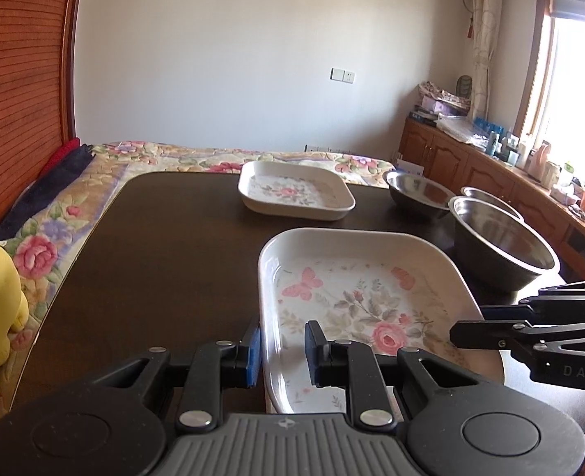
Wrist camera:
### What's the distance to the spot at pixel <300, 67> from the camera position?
Around 1.872 meters.

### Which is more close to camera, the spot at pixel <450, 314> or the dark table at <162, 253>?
The spot at pixel <450, 314>.

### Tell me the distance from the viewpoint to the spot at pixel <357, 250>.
About 0.214 meters from the camera.

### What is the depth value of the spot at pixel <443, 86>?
Estimated at 2.067 meters.

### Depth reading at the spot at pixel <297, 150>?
2.200 meters from the camera.

